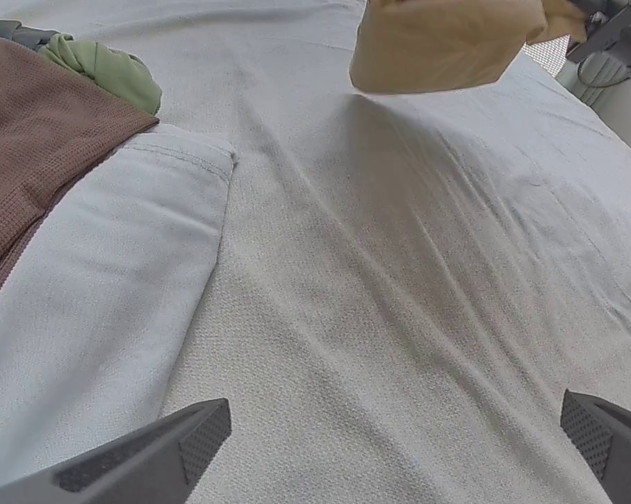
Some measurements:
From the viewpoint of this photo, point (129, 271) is 0.186 meters away.
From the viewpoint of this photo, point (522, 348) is 0.255 meters away.
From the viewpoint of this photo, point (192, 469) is 0.084 meters away.
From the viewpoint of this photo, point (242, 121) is 0.338 meters away.
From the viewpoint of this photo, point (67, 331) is 0.152 meters away.
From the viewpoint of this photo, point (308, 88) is 0.412 meters away.
